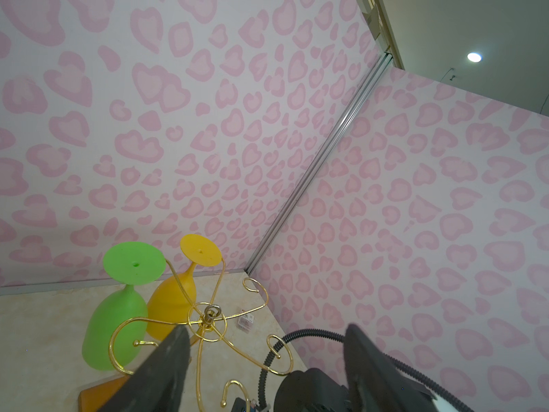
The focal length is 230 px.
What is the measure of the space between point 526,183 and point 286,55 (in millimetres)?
672

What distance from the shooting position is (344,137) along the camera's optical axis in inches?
35.00

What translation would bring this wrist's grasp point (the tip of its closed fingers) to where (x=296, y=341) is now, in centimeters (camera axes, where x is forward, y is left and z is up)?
(80.0, -8.9, -43.6)

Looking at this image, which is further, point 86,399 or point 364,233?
point 364,233

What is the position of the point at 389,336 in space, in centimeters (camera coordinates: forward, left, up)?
(72.3, -35.1, -37.5)

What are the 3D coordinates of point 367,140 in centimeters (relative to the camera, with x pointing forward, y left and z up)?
(83.7, -32.9, 21.7)

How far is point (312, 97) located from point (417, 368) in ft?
2.661

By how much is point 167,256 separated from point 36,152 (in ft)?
1.397

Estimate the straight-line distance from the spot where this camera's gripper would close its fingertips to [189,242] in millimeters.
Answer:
326

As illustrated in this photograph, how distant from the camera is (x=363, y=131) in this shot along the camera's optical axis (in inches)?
33.48

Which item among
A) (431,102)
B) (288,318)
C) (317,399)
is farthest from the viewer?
(288,318)

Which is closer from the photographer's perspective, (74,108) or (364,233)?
(74,108)

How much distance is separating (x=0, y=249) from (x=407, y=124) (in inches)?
43.04

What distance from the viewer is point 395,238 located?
2.463 ft

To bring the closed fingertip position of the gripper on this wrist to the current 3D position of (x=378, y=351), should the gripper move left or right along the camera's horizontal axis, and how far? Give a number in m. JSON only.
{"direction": "right", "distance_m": 0.039}

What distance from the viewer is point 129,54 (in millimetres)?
416

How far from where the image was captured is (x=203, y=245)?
40.4 centimetres

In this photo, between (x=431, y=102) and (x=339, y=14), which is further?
(x=431, y=102)

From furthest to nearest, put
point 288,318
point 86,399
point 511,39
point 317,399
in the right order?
point 511,39
point 288,318
point 86,399
point 317,399

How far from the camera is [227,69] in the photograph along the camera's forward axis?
21.30 inches

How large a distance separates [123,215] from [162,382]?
0.613 meters

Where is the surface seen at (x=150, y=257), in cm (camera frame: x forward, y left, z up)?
(32.0, 17.7, -6.8)

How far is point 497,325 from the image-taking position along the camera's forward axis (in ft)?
1.946

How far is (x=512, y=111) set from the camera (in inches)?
24.79

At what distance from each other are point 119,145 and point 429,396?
63.6cm

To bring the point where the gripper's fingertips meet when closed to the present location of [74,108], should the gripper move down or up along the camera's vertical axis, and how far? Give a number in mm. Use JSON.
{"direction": "up", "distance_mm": 218}

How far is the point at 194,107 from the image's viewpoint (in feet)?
1.773
